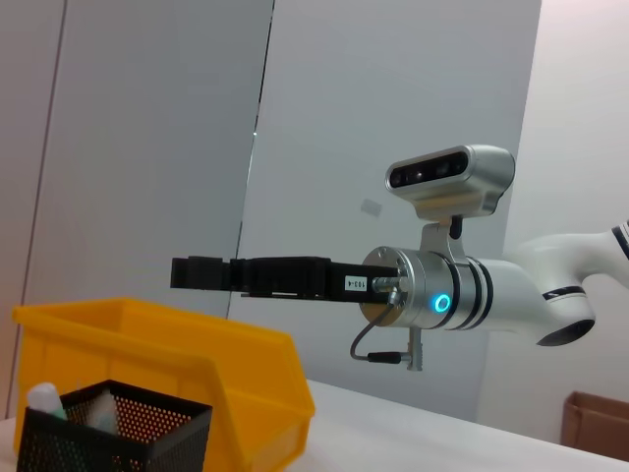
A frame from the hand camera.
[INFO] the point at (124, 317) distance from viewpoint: 589 millimetres
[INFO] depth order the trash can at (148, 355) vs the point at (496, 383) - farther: the point at (496, 383)
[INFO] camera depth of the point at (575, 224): 2426 millimetres
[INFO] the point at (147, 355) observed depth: 431 millimetres
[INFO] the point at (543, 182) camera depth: 2445 millimetres
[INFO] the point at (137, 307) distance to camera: 590 millimetres
